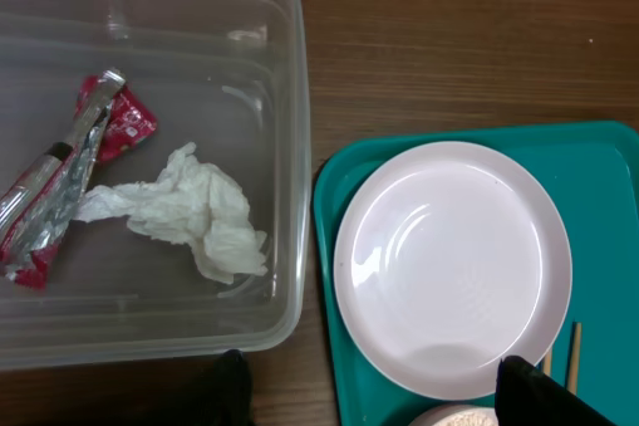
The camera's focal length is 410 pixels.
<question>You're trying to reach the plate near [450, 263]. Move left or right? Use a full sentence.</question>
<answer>With respect to the fingers, the plate is located on the right.</answer>
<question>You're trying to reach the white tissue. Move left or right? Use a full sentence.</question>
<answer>With respect to the fingers, the white tissue is located on the left.</answer>
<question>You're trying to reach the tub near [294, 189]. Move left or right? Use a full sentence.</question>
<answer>With respect to the fingers, the tub is located on the left.</answer>
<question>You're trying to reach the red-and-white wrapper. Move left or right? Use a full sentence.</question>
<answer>With respect to the fingers, the red-and-white wrapper is located on the left.</answer>
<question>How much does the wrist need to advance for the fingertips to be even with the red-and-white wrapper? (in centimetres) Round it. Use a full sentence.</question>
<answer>Along the gripper's pointing direction, the red-and-white wrapper lies ahead of the fingertips by 14 centimetres.</answer>
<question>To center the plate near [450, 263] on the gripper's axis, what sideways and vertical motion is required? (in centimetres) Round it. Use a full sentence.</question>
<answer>The gripper should go 6 centimetres to the right and 9 centimetres down.</answer>
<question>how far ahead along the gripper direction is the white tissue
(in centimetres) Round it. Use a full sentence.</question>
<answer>The fingertips would draw level with the white tissue after a forward move of 15 centimetres.</answer>
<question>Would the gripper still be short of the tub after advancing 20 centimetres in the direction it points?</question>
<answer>no</answer>
